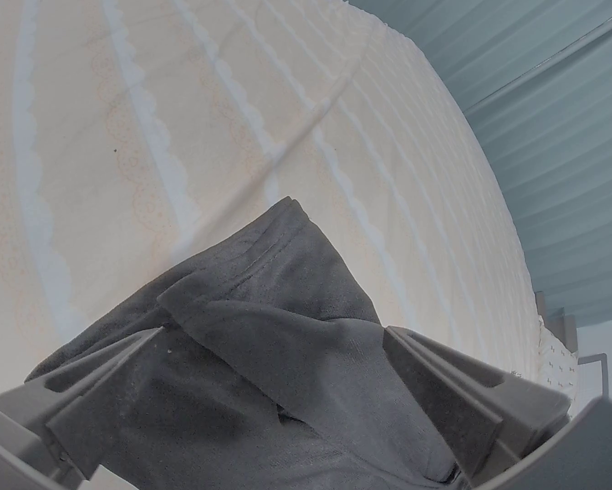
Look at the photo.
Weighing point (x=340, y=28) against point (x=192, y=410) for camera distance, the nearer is point (x=192, y=410).
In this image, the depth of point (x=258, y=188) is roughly 15.3 cm.
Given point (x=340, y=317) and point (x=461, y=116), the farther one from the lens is point (x=461, y=116).
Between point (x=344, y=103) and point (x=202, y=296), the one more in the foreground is point (x=202, y=296).
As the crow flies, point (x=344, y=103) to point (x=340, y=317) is 23.7 cm.
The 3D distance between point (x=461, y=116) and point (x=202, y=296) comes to 115.3 cm.
